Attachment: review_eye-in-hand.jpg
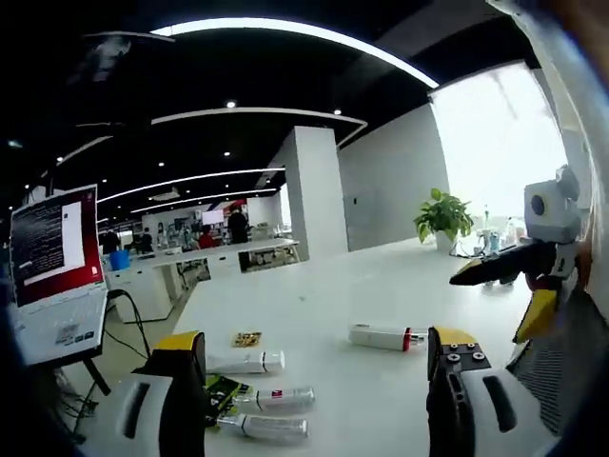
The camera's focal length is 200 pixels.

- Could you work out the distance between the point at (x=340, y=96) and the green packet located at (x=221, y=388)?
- It's about 10.8 ft.
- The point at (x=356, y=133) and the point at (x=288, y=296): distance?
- It comes to 12.9 ft.
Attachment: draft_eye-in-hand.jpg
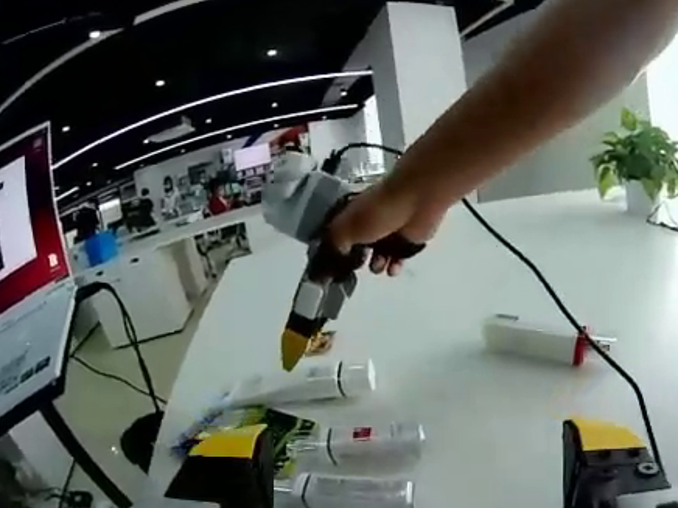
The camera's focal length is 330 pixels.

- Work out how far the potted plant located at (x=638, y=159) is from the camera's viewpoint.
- That's 2.3 ft.
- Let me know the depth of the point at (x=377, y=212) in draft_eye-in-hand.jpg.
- Depth: 0.9 ft.
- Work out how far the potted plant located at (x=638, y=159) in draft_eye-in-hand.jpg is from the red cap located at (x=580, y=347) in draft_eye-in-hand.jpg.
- That's roughly 3.0 ft.
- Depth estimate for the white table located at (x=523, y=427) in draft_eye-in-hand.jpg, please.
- Maybe 0.7 ft.
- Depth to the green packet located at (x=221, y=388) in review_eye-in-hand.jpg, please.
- The green packet located at (x=221, y=388) in review_eye-in-hand.jpg sits about 0.8 ft away.
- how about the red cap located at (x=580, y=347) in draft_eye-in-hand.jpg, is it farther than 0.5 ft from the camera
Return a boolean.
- True
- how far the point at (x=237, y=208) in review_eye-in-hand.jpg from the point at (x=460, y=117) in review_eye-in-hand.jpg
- About 17.6 ft apart.
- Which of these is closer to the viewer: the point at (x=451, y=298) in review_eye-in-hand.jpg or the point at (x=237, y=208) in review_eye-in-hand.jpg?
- The point at (x=451, y=298) in review_eye-in-hand.jpg, I think.
